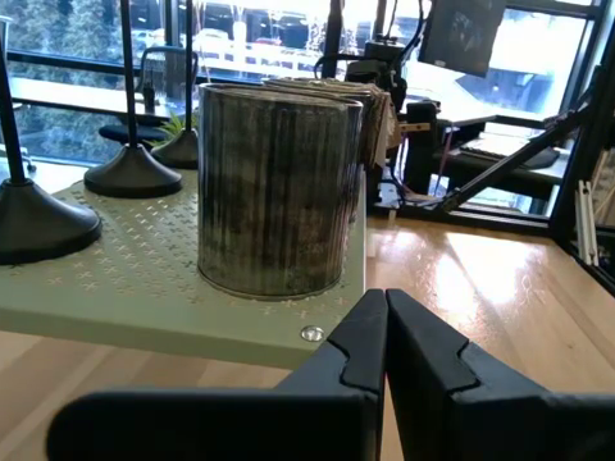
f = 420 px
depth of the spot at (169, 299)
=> 19.0 centimetres.
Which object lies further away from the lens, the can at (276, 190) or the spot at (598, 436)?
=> The can at (276, 190).
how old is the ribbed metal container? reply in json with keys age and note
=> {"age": null, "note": "can't tell its age from a photo"}
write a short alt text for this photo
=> a ribbed metal can stands on a pale green board with black round bases beside it, in a room with large windows.
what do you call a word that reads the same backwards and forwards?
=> a palindrome
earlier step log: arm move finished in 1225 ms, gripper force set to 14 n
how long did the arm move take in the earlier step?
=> the arm move took 1225 ms.
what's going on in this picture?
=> a black gripper is pointed toward a green board holding dark ribbed metal containers and black stands, with a wooden surface around it and bright windows behind.
